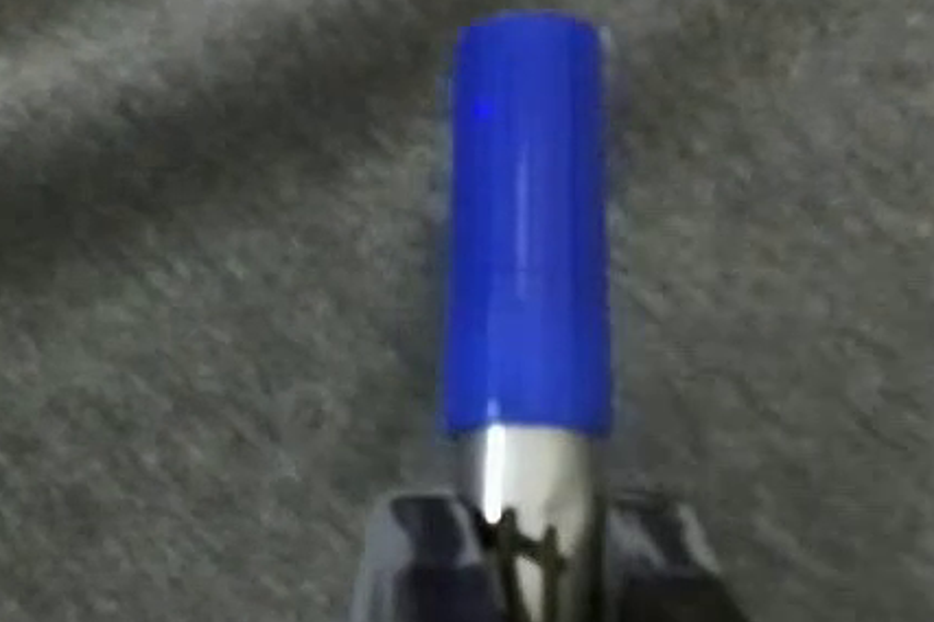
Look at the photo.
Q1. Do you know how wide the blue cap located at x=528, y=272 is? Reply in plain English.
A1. Roughly 1.6 cm.

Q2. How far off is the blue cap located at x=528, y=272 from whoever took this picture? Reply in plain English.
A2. About 17.0 cm.

